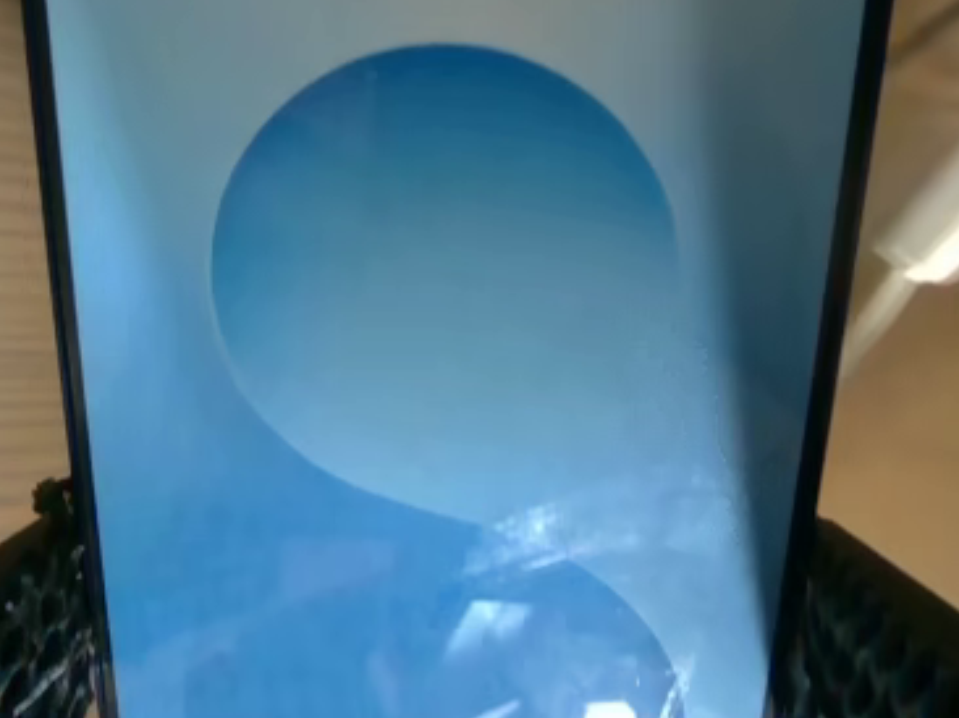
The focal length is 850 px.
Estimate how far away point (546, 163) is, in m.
0.074
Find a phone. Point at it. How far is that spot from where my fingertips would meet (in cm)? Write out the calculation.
Where the fingertips would meet: pixel (438, 564), depth ≈ 9.5 cm
Phone: pixel (459, 30), depth ≈ 7.1 cm
Ahead = object depth - fingertip depth = 7.1 - 9.5 = -2.4 cm
Right of the fingertips ≈ 0.2 cm
Down from the fingertips ≈ -5.3 cm
Distance = sqrt(ahead^2 + right^2 + down^2) = sqrt((-2.4)^2 + 0.2^2 + (-5.3)^2) = 5.8 cm
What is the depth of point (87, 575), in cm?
8.2
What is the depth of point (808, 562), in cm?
8.5
